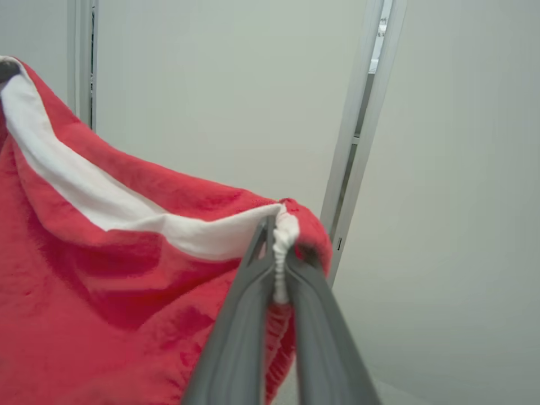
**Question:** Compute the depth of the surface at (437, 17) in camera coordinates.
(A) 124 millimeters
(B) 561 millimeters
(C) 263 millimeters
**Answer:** B

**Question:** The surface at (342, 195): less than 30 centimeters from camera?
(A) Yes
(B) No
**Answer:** B

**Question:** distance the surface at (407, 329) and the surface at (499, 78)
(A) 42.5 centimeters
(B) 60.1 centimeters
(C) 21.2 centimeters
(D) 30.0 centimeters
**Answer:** B

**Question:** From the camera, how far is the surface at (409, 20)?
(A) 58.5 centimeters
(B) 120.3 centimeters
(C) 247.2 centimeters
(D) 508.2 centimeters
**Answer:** A

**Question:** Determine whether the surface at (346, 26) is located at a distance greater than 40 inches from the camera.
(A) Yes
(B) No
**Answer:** B

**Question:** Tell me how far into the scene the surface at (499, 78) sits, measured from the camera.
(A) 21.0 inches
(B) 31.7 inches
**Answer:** A

